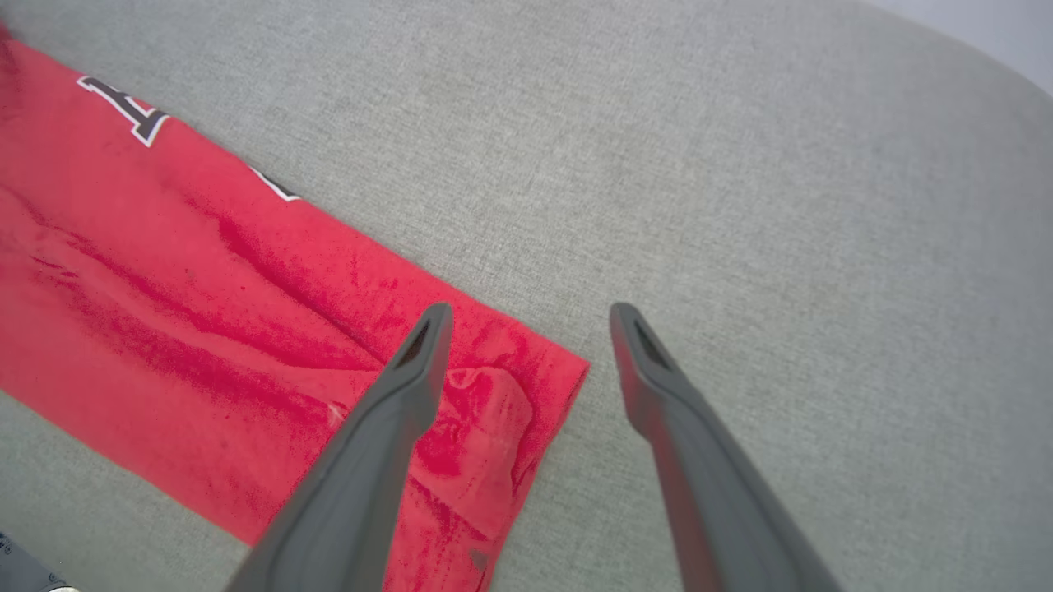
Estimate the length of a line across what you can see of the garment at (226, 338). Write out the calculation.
True size ≈ 13.5 cm
Edges: (144, 477), (307, 203)
Size in pixels = √((307 − 144)² + (477 − 203)²) = 319 px
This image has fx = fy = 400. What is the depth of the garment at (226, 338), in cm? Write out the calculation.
Distance from the camera = focal length × true size / size in pixels = 400 × 13.5 / 319 = 16.9 cm
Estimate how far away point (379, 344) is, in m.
0.169
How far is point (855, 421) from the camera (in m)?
0.167
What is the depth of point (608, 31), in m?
0.225
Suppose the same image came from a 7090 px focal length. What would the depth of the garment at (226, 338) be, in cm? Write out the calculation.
Distance from the camera = focal length × true size / size in pixels = 7090 × 13.5 / 319 = 300.0 cm
